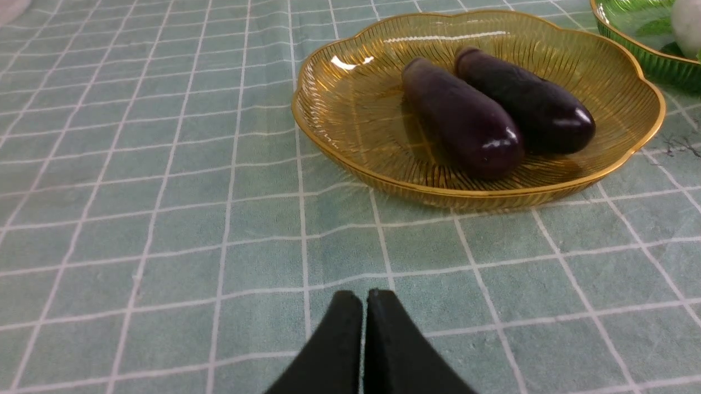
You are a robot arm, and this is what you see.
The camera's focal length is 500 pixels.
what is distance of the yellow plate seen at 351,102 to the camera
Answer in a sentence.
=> As far as I can tell, the yellow plate seen at 351,102 is 16.2 inches from the camera.
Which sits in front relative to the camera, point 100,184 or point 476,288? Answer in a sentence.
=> Between point 100,184 and point 476,288, the one closer to the camera is point 476,288.
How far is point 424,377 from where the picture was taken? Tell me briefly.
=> The depth of point 424,377 is 3.1 inches.
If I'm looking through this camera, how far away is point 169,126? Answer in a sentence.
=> The estimated depth of point 169,126 from the camera is 16.2 inches.
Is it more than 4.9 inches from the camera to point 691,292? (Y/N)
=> Y.
